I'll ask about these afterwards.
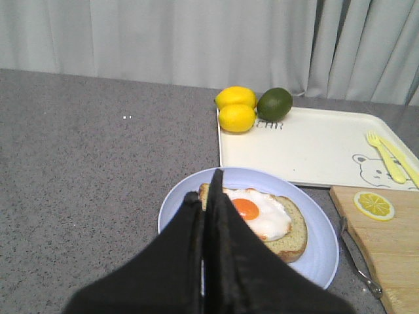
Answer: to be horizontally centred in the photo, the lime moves left.
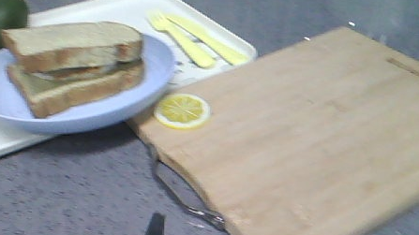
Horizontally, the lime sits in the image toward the left.
